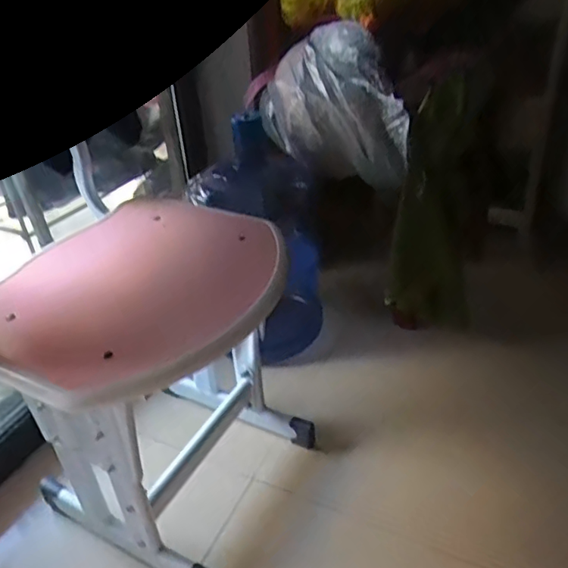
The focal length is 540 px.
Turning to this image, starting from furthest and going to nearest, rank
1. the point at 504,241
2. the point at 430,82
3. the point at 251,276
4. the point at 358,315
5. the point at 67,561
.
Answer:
the point at 504,241, the point at 358,315, the point at 430,82, the point at 67,561, the point at 251,276

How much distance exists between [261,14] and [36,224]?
1.922 ft

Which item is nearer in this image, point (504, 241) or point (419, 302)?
point (419, 302)

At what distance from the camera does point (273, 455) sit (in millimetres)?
951

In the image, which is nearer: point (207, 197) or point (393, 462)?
point (207, 197)

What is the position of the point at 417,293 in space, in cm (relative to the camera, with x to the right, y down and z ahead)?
(28.1, 2.0, 114.4)

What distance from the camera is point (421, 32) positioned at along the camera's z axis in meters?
0.90

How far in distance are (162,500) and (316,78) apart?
0.72m

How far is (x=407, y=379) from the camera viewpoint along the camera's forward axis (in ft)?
4.19

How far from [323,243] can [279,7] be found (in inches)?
18.50

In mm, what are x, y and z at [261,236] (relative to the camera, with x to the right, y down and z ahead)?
(-30, -64, 731)

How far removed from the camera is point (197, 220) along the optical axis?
0.78 metres

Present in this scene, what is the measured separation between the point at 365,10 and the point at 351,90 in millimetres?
121

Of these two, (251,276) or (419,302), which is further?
(419,302)

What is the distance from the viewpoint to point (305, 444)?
96.8 cm

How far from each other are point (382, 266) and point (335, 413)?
427mm

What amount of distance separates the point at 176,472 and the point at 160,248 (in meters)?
0.34

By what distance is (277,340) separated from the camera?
1.38 m

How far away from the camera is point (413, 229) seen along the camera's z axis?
102.6 centimetres

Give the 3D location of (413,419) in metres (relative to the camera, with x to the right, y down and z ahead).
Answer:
(0.304, 0.316, 1.272)

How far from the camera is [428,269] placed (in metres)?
1.10

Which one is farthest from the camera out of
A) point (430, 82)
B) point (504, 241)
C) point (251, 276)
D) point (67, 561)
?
point (504, 241)

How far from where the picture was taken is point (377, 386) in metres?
1.31
